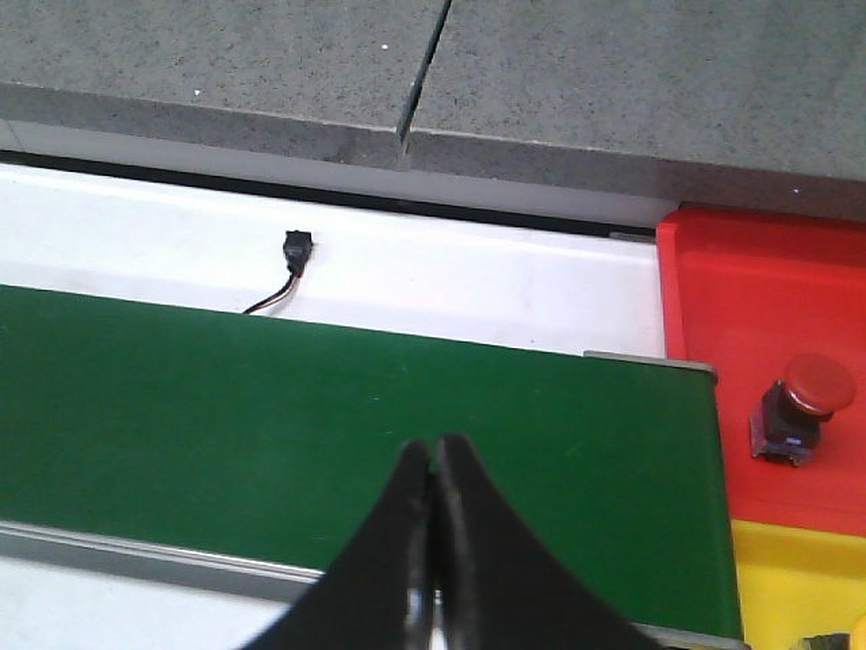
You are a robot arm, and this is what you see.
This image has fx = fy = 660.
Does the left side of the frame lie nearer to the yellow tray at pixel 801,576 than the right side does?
no
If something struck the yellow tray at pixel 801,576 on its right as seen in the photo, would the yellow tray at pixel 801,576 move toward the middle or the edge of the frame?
the middle
